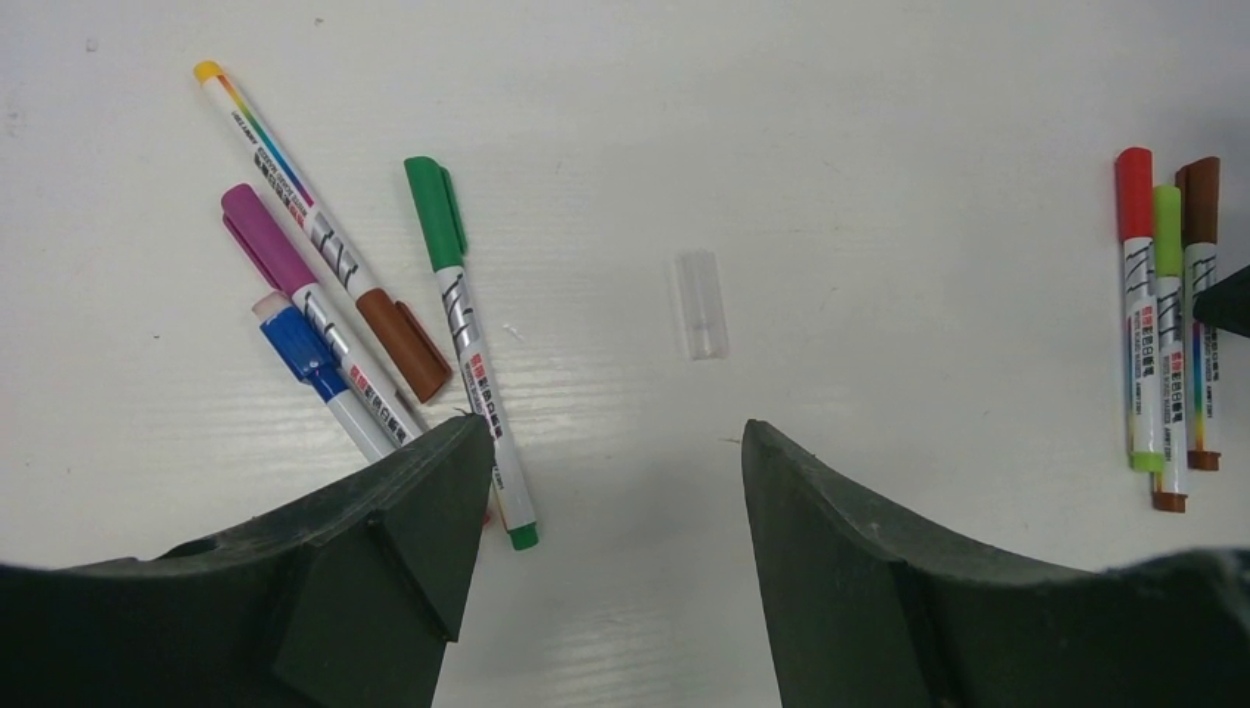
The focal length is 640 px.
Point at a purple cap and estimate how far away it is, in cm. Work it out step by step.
Location: (249, 221)
Edges: (227, 192), (298, 288)
Span in pixels = sqrt((298 - 227)^2 + (288 - 192)^2) = 119 px
Real span ≈ 4.0 cm
Depth = focal length * real span / span in pixels = 640 * 4.0 / 119 = 21.5 cm
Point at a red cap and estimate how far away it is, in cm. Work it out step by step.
Location: (1134, 162)
Edges: (1133, 148), (1136, 236)
Span in pixels = sqrt((1136 - 1133)^2 + (236 - 148)^2) = 88 px
Real span ≈ 4.0 cm
Depth = focal length * real span / span in pixels = 640 * 4.0 / 88 = 29.1 cm
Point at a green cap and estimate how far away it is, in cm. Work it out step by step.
Location: (428, 176)
Edges: (423, 157), (452, 265)
Span in pixels = sqrt((452 - 423)^2 + (265 - 157)^2) = 112 px
Real span ≈ 4.0 cm
Depth = focal length * real span / span in pixels = 640 * 4.0 / 112 = 22.9 cm
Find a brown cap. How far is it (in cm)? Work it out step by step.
Location: (410, 347)
Edges: (372, 290), (438, 390)
Span in pixels = sqrt((438 - 372)^2 + (390 - 290)^2) = 120 px
Real span ≈ 4.0 cm
Depth = focal length * real span / span in pixels = 640 * 4.0 / 120 = 21.3 cm
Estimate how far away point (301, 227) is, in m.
0.22
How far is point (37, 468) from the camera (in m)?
0.20
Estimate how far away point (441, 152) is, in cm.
23.6
